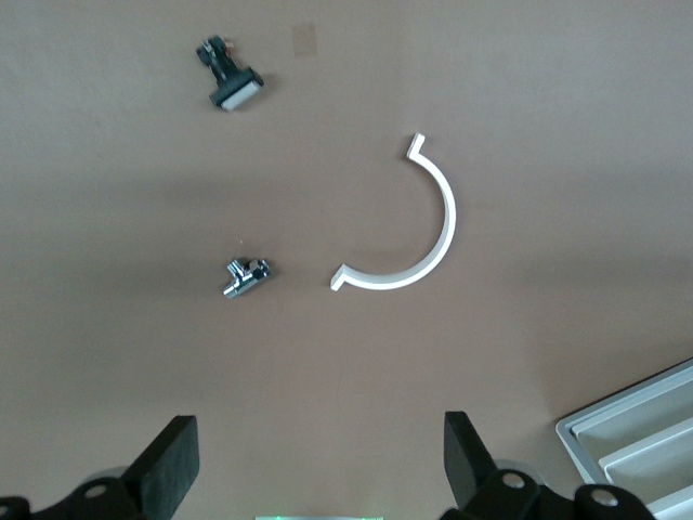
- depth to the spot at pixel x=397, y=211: 18.7 inches
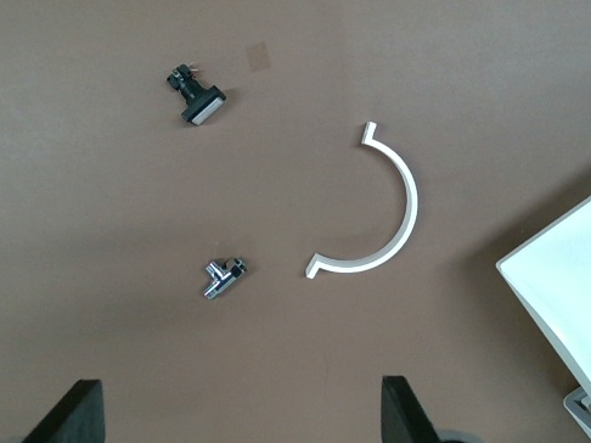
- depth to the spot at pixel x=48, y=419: 4.8 inches
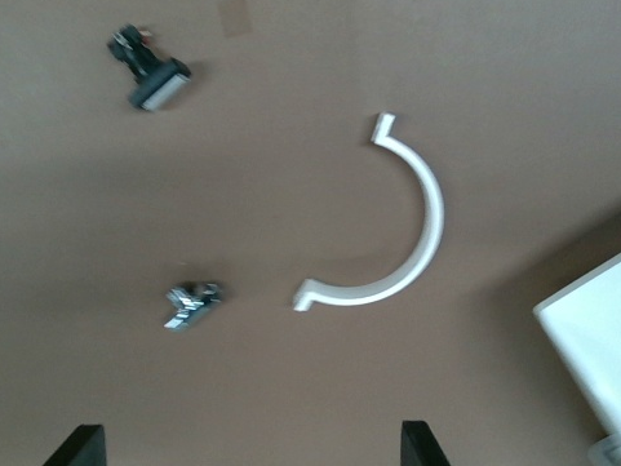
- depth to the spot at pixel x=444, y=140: 17.6 inches
